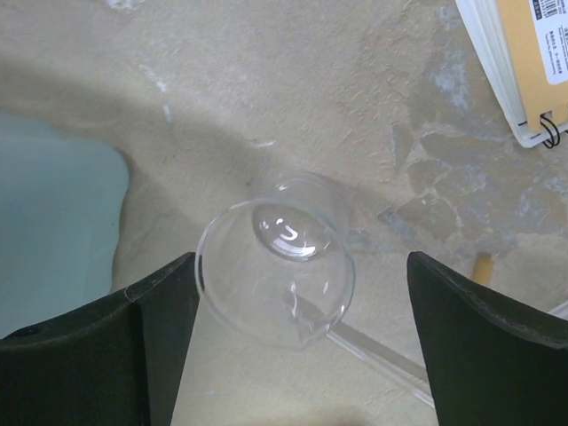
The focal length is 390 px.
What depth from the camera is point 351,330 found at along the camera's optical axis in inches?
8.41

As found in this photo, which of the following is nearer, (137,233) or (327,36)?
(327,36)

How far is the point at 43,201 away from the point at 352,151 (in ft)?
0.426

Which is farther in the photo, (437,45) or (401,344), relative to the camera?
(401,344)

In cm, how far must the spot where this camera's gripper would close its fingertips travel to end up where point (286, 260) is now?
5.9

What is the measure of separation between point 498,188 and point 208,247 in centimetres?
15.1

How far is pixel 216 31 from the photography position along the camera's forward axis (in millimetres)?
185

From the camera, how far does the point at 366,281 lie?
20.5cm

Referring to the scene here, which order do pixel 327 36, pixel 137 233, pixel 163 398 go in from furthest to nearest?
pixel 137 233, pixel 327 36, pixel 163 398

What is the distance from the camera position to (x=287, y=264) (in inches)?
8.17

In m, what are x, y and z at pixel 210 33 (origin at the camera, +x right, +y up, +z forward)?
(-0.034, 0.085, 0.186)

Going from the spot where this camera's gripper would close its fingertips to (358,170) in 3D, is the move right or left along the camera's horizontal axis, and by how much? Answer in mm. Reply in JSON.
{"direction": "right", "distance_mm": 30}

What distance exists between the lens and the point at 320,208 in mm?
198

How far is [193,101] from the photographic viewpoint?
7.69 inches

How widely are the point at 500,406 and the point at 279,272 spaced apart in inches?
5.62

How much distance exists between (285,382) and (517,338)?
184 millimetres

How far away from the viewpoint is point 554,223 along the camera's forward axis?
0.592ft

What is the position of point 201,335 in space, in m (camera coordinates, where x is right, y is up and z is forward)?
(-0.048, -0.073, 0.230)

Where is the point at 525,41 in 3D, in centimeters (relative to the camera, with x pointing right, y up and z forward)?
(9.9, 7.0, 15.1)

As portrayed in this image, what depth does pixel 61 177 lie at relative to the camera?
0.148 metres

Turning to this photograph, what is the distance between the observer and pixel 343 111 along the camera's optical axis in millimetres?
184

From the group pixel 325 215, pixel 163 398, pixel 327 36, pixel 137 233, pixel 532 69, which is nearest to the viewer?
pixel 163 398

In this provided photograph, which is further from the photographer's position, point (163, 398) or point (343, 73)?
point (343, 73)

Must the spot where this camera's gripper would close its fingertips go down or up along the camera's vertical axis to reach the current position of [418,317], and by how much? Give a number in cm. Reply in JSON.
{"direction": "down", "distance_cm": 1.9}

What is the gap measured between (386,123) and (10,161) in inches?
5.88

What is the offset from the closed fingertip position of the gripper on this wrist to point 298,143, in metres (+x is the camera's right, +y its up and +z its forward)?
(0.000, 0.052, 0.043)
